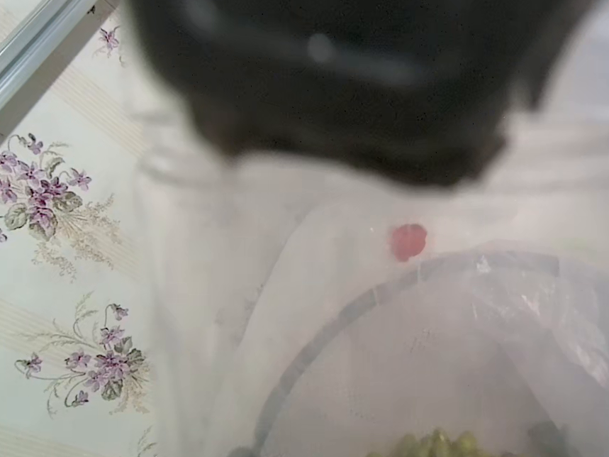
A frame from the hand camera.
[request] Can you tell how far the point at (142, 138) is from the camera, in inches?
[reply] It's 26.0 inches away.
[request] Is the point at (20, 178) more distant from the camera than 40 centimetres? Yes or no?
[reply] Yes
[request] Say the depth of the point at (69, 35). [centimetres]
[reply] Maybe 60.6 centimetres.
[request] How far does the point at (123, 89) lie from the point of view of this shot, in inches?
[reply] Looks like 25.4 inches.
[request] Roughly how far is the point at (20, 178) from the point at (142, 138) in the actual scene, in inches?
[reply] Around 5.3 inches, point to point.
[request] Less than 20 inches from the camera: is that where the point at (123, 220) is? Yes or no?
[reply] No
